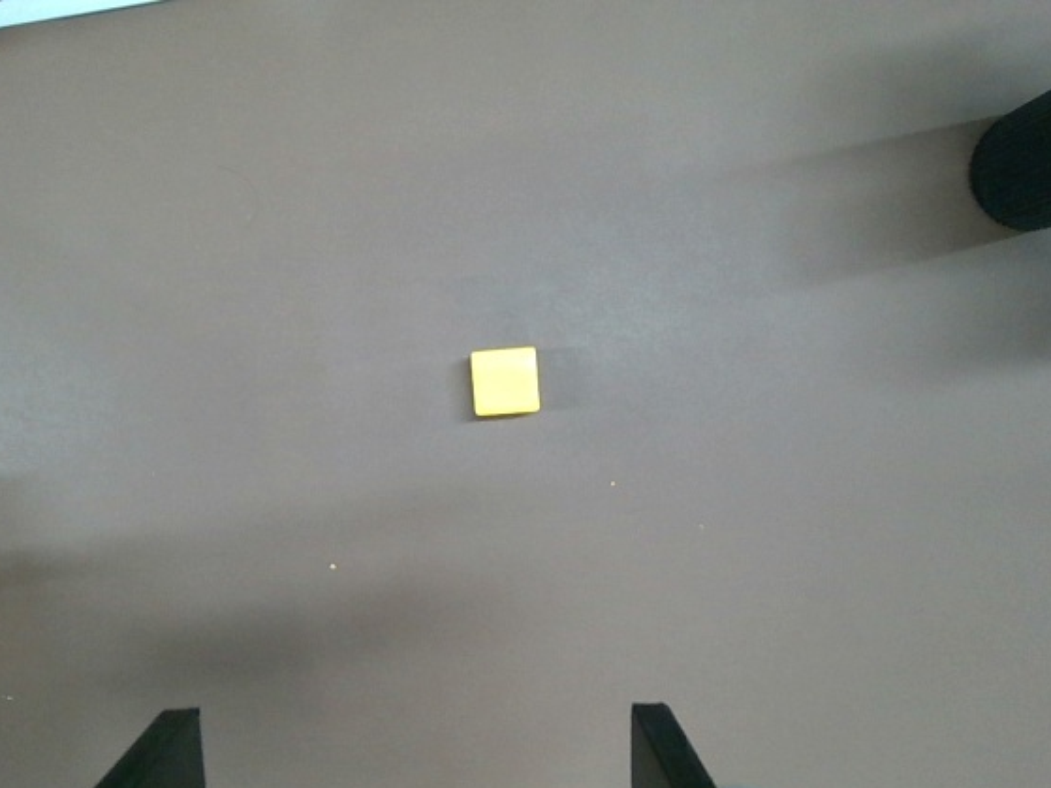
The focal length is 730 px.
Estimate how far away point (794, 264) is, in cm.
58.5
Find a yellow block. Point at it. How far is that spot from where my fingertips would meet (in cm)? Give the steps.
Where the fingertips would meet: pixel (417, 719), depth ~ 16.4 cm
Yellow block: pixel (504, 371), depth ~ 56.2 cm
Ahead = object depth - fingertip depth = 56.2 - 16.4 = 39.8 cm
Right of the fingertips ~ 4.1 cm
Down from the fingertips ~ -12.4 cm
Total distance = sqrt(ahead**2 + right**2 + down**2) = sqrt(39.8**2 + 4.1**2 + (-12.4)**2) = 41.9 cm
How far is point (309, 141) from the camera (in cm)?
58.9
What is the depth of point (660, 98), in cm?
57.7
